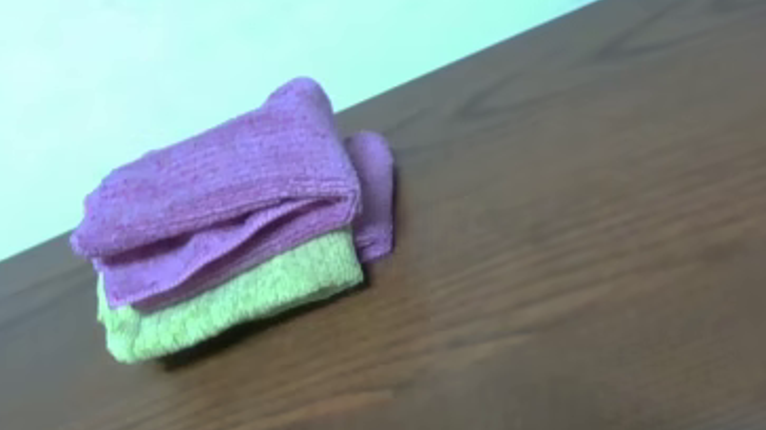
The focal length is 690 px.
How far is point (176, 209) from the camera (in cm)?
35.5
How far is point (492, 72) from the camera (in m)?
0.550
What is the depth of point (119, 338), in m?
0.367
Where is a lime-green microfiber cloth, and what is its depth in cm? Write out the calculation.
Location: (311, 272)
Edges: (103, 323), (362, 271)
Size in the image = sqrt((362 - 103)**2 + (323 - 271)**2) = 264 px
Physical size ~ 14.2 cm
Distance from the camera = focal length * physical size / size in the image = 690 * 14.2 / 264 = 37.1 cm
